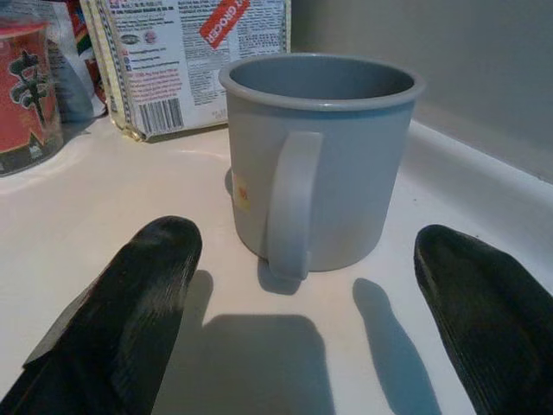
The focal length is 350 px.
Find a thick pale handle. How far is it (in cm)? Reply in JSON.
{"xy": [289, 222], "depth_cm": 10.0}
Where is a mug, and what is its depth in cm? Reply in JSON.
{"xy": [320, 121], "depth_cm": 11.2}
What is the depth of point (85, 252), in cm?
15.9
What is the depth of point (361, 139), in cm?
11.9
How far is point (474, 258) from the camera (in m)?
0.074
